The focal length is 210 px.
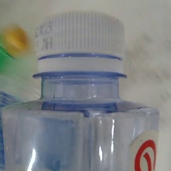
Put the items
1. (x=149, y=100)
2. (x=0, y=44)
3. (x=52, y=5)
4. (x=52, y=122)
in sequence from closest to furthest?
(x=52, y=122), (x=149, y=100), (x=0, y=44), (x=52, y=5)

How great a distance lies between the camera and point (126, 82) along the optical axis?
209 mm

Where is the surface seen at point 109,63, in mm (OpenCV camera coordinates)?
(8, -7, 72)

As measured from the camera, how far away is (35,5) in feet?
0.876

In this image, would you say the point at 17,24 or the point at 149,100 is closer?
the point at 149,100

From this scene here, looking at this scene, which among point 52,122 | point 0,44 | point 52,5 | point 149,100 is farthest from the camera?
point 52,5

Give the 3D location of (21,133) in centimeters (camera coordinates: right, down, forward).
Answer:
(-1.9, 1.4, 6.0)

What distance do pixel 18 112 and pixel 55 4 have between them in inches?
8.81

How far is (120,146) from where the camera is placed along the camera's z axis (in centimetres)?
5.8

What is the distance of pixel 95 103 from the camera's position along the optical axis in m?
0.068

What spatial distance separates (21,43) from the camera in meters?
0.221

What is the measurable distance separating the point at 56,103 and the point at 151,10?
189mm

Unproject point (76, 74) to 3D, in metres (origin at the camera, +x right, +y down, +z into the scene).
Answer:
(-0.003, -0.003, 0.070)

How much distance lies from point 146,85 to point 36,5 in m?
0.170

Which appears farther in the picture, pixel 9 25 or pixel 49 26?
pixel 9 25

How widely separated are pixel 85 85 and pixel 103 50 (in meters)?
0.013

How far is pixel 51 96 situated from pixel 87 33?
2.5 cm

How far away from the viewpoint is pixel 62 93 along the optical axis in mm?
71

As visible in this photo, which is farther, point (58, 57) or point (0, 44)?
point (0, 44)

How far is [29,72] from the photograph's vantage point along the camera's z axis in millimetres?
248

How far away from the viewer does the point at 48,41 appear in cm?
7.1

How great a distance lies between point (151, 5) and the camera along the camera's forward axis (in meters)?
0.219
